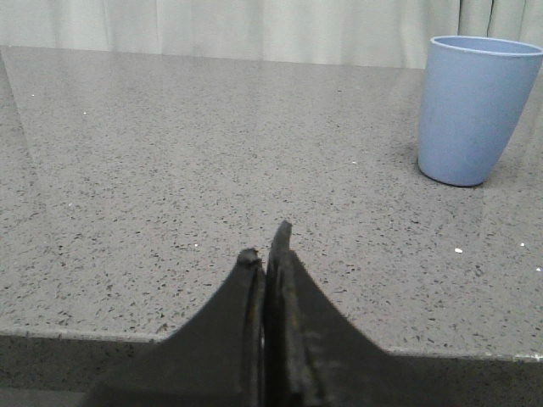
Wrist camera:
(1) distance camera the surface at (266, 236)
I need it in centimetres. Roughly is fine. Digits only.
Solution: 26
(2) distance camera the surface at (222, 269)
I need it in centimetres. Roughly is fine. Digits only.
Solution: 23
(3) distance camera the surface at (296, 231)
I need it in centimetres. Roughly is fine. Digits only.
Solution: 27
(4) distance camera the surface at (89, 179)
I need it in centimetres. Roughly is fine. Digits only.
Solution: 32
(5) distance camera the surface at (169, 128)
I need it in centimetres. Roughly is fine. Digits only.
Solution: 43
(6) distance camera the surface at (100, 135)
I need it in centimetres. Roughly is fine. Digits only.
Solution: 40
